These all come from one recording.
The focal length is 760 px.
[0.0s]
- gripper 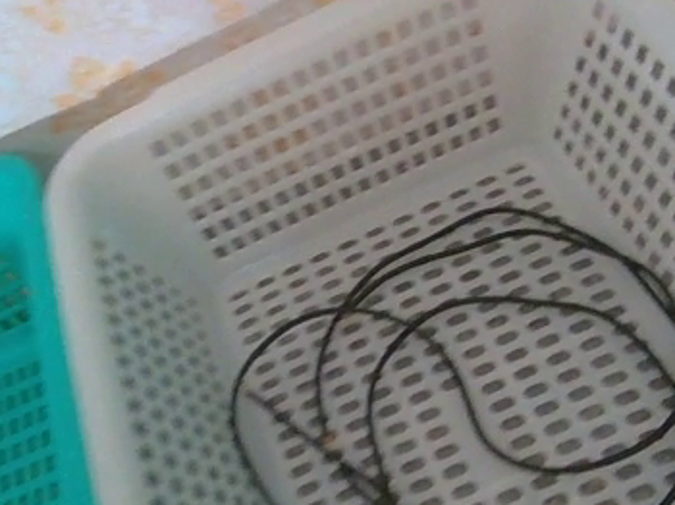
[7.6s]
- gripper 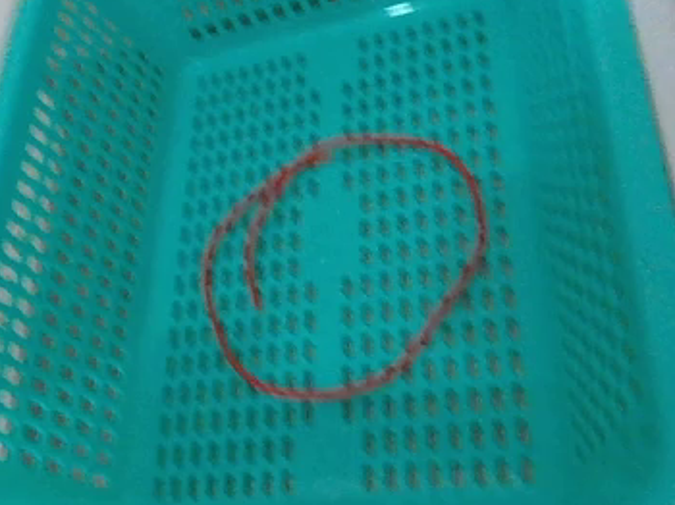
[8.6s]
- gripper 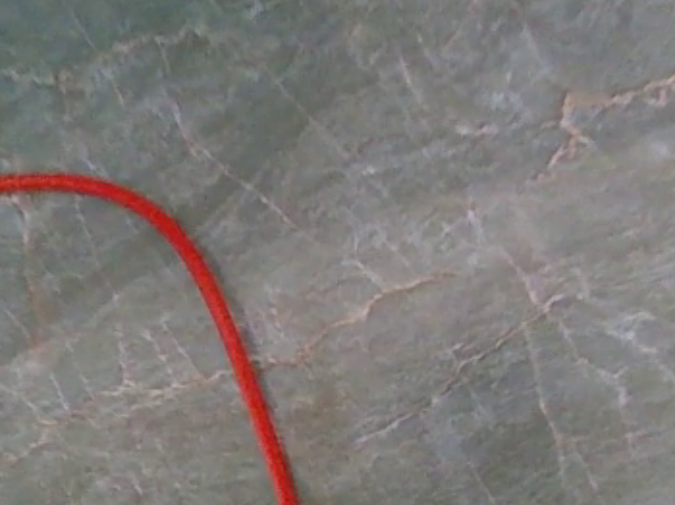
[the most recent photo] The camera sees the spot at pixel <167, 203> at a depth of 14.7 cm.
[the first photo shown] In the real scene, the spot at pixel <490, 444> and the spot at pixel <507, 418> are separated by 1.6 cm, point to point.
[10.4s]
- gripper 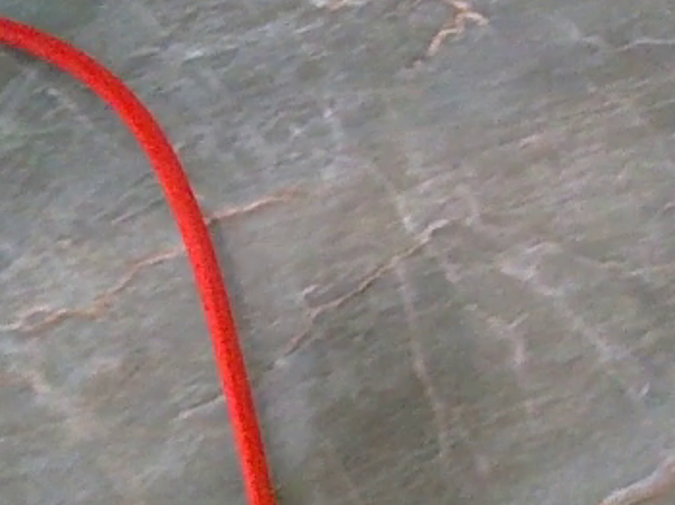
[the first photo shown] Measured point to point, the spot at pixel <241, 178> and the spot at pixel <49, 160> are 10.0 cm apart.
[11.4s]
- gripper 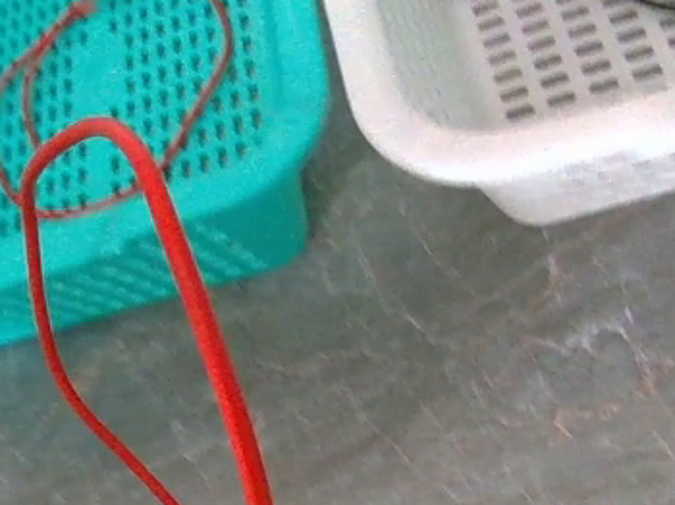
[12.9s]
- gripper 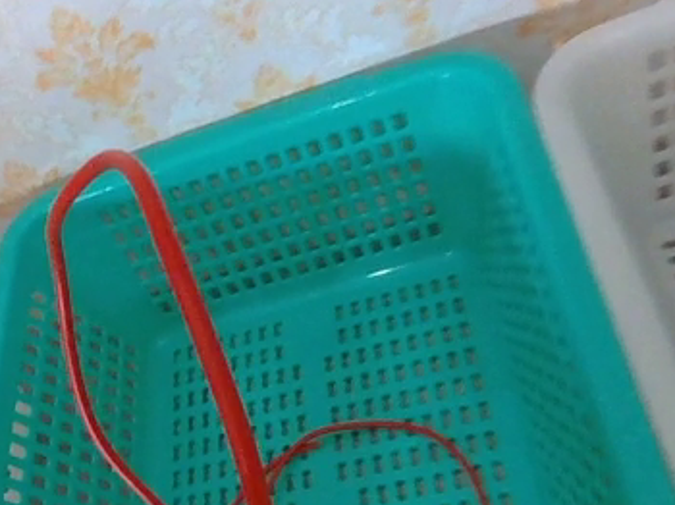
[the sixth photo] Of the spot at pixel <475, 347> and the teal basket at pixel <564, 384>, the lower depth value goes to the teal basket at pixel <564, 384>.
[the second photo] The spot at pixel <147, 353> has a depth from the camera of 36.8 cm.
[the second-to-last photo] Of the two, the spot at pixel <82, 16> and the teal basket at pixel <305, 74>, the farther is the spot at pixel <82, 16>.
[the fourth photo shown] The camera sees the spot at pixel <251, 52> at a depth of 10.4 cm.
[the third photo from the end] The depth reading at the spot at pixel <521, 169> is 10.0 cm.
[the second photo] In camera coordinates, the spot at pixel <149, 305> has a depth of 38.1 cm.
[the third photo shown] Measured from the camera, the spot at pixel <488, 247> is 13.5 cm away.
